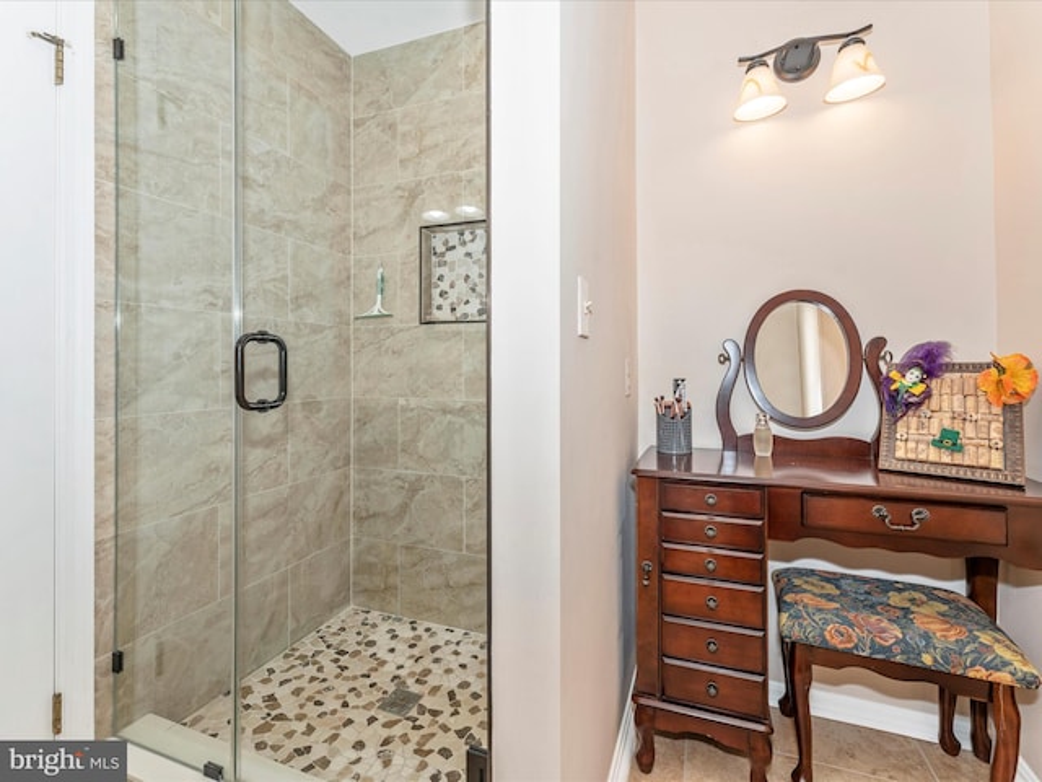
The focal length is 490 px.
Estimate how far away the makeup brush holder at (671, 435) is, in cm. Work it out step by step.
Edge pixels: (673, 416), (673, 455)
Physical size: about 13.6 cm
Apparent size = 455 - 416 = 39 px
Depth = focal length * physical size / apparent size = 490 * 13.6 / 39 = 170.9 cm
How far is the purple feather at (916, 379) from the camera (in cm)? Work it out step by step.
Edge pixels: (881, 396), (951, 356)
Physical size: about 24.7 cm
Apparent size = sqrt((951 - 881)^2 + (396 - 356)^2) = 81 px
Depth = focal length * physical size / apparent size = 490 * 24.7 / 81 = 149.4 cm
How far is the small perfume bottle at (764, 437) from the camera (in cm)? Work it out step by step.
Edge pixels: (763, 412), (762, 457)
Physical size: about 15.6 cm
Apparent size = sqrt((763 - 762)^2 + (457 - 412)^2) = 45 px
Depth = focal length * physical size / apparent size = 490 * 15.6 / 45 = 169.9 cm
